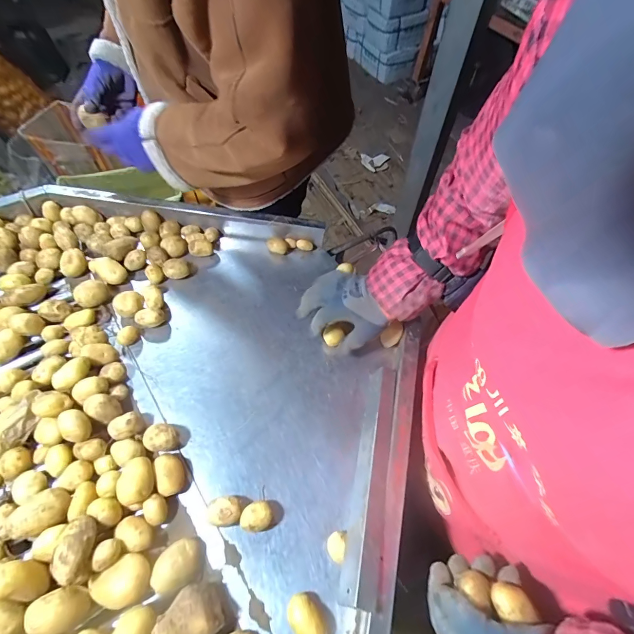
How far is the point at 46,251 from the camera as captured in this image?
65.8cm

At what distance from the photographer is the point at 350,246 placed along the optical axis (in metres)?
0.810

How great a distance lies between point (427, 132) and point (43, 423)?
3.812 ft

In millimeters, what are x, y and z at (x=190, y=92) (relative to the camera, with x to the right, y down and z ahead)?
(-187, -331, 535)

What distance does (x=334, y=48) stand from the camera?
1.799 feet

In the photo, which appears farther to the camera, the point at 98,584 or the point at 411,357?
the point at 411,357

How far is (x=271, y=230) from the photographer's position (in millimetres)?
728

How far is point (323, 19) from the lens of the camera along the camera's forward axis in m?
0.482

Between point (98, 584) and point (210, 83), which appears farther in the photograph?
point (210, 83)

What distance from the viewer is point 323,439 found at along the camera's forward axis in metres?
0.538

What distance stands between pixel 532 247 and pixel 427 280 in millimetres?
351

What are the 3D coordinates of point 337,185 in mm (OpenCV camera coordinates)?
(109, -692, 1901)

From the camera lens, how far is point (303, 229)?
0.731 meters

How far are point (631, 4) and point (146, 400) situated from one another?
604 mm

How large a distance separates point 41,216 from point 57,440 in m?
0.495

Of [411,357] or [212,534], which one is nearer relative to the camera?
[212,534]

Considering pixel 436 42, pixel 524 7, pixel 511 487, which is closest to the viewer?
pixel 511 487

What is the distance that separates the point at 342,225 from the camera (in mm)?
1743

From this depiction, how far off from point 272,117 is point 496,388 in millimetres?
367

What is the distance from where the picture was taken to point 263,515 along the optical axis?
452 mm

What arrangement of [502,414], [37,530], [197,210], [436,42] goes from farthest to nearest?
[436,42], [197,210], [37,530], [502,414]

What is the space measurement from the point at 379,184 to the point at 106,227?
1.501 meters

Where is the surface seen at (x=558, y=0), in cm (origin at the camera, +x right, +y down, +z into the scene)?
(12.8, -16.8, 19.2)
